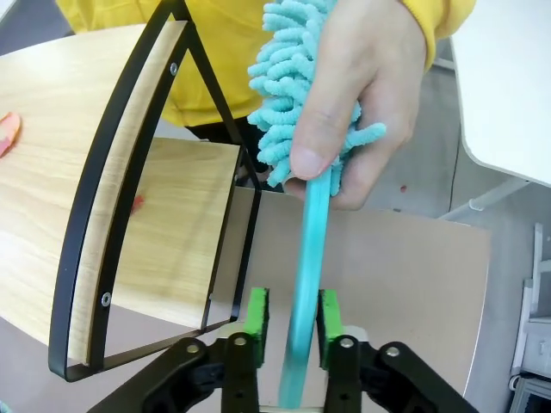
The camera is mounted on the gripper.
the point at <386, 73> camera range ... 14 cm.
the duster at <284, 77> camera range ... 15 cm.
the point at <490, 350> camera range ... 115 cm.
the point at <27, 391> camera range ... 51 cm.
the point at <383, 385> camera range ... 10 cm.
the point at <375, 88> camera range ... 14 cm.
